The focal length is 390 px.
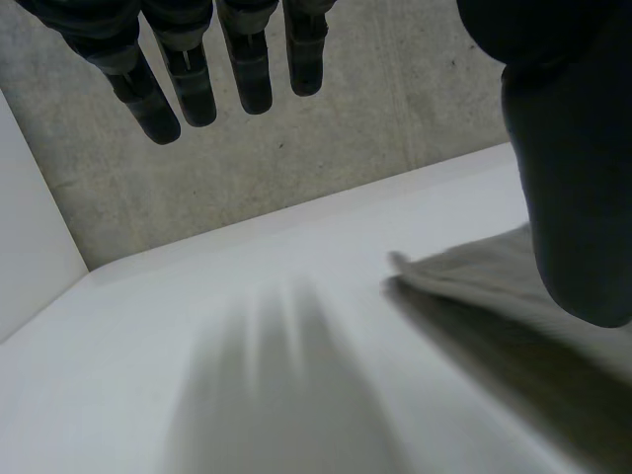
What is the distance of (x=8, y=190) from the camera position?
49.5 cm

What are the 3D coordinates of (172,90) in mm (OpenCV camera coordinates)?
(-220, -228, 586)

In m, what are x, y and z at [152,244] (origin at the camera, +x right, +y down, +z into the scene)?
(-0.272, 0.007, 0.639)

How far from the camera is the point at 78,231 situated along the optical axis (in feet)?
2.025

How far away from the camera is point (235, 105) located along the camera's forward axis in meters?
0.603

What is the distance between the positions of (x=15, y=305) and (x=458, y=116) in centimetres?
68.7

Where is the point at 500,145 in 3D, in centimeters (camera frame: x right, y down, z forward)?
(31.8, -16.5, 67.0)

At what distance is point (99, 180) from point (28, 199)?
0.102m

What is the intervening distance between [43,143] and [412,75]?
58.4cm

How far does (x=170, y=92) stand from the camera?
587 mm

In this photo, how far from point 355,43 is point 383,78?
2.70 inches

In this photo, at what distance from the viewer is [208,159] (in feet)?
2.032

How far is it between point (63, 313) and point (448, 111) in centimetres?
63.0

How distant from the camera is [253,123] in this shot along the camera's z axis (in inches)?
24.17

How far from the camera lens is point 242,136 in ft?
2.024

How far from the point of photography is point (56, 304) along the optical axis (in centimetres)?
48.3

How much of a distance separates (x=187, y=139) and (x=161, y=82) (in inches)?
3.54

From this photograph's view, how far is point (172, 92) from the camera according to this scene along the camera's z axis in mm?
587
